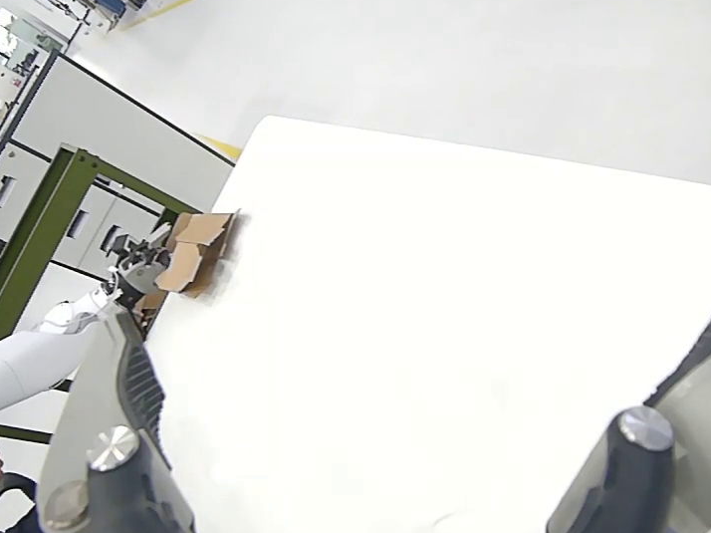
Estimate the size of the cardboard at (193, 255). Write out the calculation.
Physical size ≈ 12.5 cm
Edge pixels: (181, 293), (207, 213)
Apparent size = √((207 - 181)² + (293 - 213)²) = 84 px
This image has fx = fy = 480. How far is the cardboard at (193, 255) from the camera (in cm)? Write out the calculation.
Depth = focal length · physical size / apparent size = 480 · 12.5 / 84 = 71.4 cm
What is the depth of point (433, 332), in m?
0.416
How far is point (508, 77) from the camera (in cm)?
134.7
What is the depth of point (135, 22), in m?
4.105
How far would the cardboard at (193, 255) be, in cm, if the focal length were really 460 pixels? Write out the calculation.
Depth = focal length · physical size / apparent size = 460 · 12.5 / 84 = 68.5 cm
